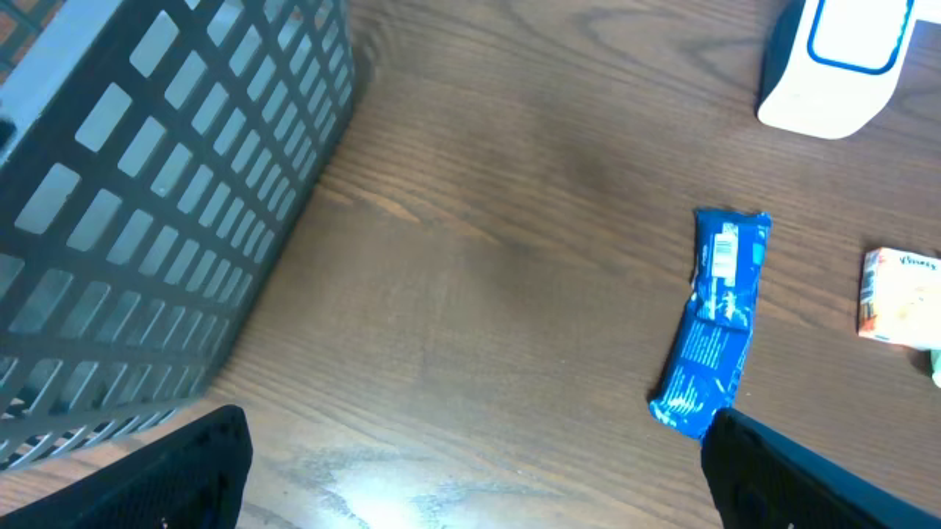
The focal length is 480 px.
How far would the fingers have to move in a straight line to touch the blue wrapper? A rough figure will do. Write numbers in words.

Thirteen inches.

